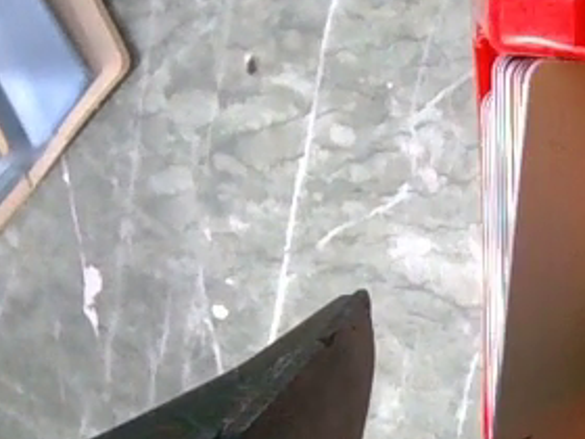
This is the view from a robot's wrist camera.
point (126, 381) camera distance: 0.402 m.
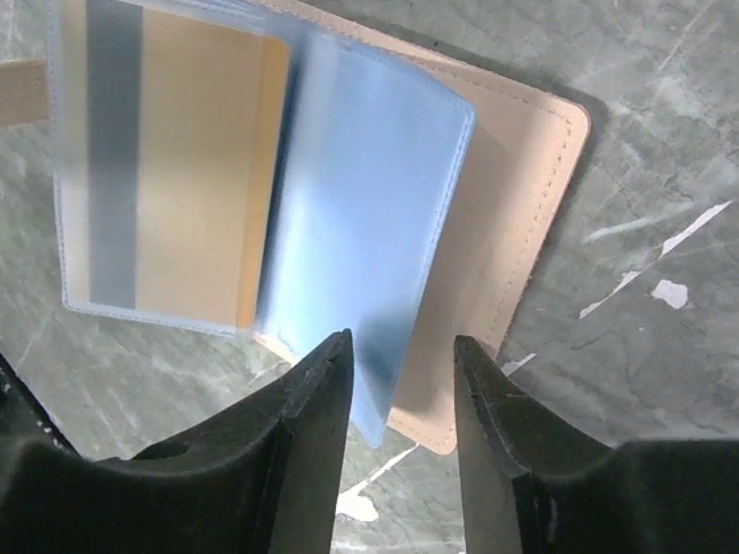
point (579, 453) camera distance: 0.071 m.
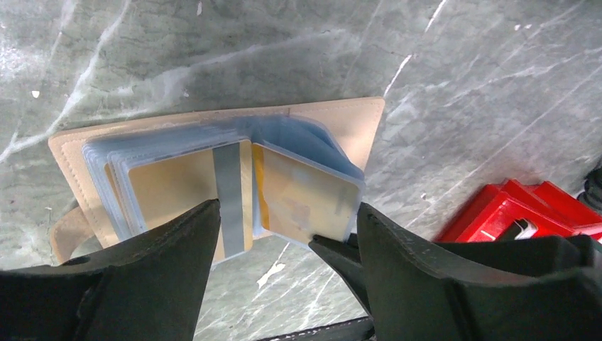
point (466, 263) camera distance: 0.078 m.
